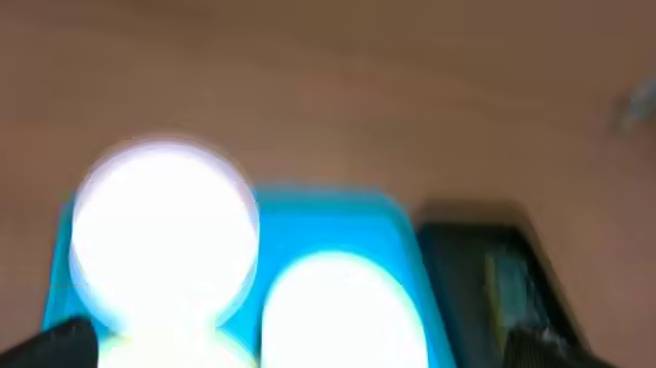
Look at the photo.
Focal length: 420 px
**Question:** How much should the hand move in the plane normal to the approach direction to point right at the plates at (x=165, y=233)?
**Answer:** 148 millimeters to the left, 176 millimeters down.

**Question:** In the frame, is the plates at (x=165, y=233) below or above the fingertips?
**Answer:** Above.

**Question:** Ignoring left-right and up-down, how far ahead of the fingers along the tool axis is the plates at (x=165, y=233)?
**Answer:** Roughly 320 millimeters.

